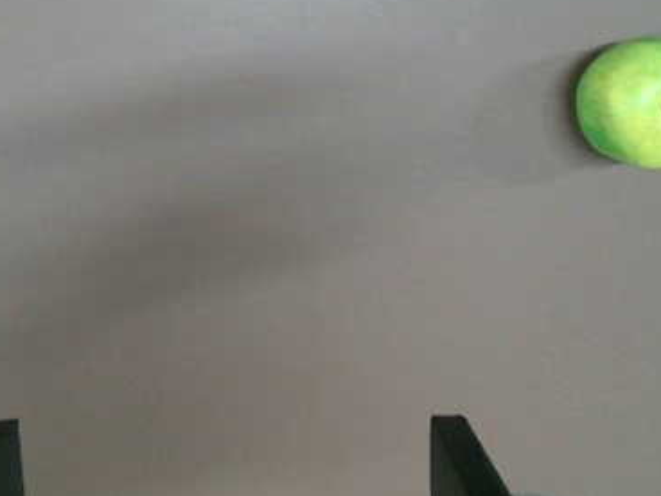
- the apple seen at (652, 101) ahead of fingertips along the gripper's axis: 9.9 in
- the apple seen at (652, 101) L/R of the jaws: right
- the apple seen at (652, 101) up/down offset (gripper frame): up by 3.0 in
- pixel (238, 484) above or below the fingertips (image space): below
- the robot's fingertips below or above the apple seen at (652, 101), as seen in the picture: below
